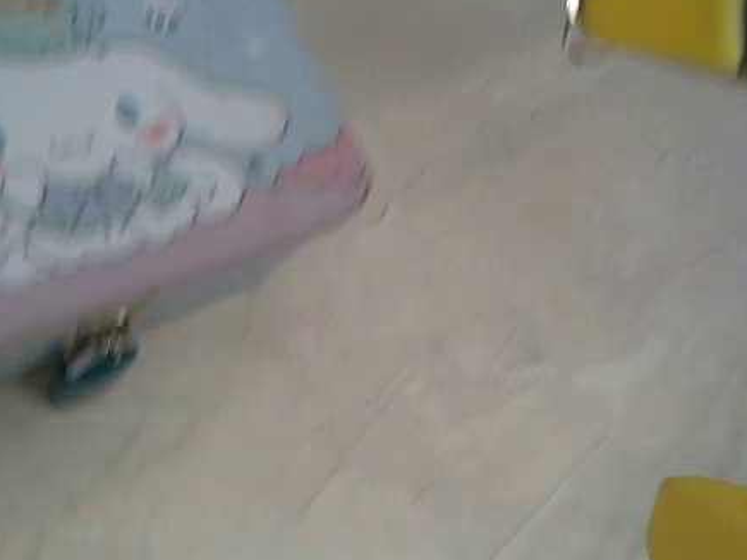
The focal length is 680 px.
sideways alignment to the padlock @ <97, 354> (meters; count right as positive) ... -0.064
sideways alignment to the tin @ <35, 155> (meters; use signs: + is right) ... -0.068
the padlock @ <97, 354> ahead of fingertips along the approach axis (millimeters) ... 95
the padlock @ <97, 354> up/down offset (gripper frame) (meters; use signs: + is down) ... 0.038
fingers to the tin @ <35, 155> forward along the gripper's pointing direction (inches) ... 3.5
